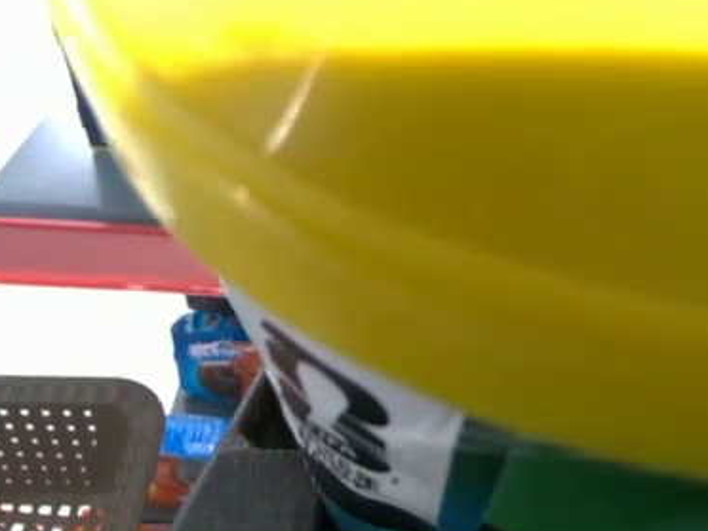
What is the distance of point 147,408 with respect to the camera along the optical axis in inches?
14.51

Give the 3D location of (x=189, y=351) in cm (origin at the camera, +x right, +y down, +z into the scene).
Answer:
(-18.9, 10.0, 74.8)

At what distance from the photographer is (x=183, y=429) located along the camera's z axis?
26.01 inches

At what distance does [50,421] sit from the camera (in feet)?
1.229

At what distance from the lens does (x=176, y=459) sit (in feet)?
2.130

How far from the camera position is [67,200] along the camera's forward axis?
40.1 centimetres

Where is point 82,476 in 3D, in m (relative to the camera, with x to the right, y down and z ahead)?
(-0.163, 0.129, 0.392)

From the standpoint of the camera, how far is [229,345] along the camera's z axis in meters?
0.738

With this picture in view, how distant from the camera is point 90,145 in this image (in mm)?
447

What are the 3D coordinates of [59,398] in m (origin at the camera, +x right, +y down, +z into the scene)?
(-0.165, 0.076, 0.371)

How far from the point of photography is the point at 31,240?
396mm

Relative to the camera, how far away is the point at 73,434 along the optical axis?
0.378 m
